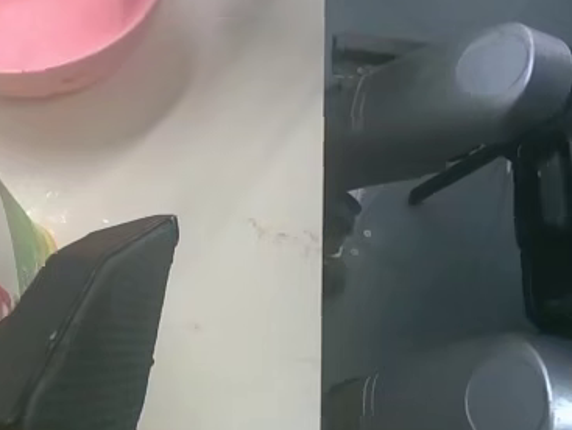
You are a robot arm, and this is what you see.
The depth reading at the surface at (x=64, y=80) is three hundred ten millimetres.
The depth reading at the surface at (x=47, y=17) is three hundred forty-five millimetres.
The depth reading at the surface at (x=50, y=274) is seventy-six millimetres.
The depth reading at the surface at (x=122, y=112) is three hundred forty millimetres.
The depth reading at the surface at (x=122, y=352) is eighty-two millimetres.
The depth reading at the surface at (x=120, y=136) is three hundred thirty-five millimetres.
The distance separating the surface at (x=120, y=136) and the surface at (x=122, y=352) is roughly two hundred sixty-nine millimetres.
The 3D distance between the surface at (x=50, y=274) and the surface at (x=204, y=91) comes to two hundred eighty-four millimetres.
